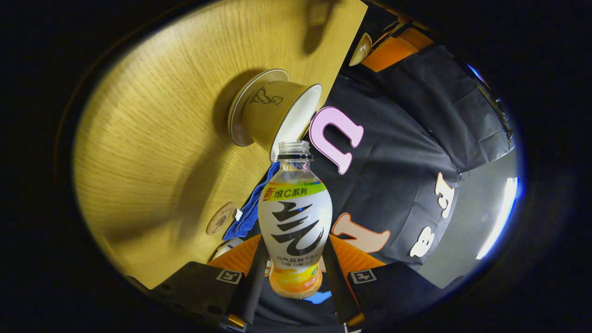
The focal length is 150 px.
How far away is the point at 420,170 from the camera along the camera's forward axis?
59.9 cm

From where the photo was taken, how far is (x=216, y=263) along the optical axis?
75 mm

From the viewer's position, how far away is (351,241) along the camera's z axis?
0.585m

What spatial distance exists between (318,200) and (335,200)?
574 mm

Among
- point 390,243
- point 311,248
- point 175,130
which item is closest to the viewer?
point 175,130

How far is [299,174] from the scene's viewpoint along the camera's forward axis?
4.38 inches

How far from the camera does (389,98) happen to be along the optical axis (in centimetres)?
61.7

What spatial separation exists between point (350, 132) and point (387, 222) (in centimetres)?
55.1

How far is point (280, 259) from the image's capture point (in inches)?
4.03

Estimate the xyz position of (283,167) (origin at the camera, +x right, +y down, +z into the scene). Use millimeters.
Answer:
(-11, -3, 116)

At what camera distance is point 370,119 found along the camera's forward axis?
652 millimetres

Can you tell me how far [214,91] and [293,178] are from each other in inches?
3.79

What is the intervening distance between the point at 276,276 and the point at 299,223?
0.082 m

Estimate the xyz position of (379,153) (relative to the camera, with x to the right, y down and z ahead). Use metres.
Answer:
(0.402, -0.093, 0.646)

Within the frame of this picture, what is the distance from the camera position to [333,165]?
666 mm

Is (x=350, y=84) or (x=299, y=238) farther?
(x=350, y=84)

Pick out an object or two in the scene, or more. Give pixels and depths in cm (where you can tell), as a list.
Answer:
- bottle (294, 217): 9.4 cm
- teacup (273, 115)
- coaster (220, 218)

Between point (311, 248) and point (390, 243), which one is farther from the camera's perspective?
point (390, 243)
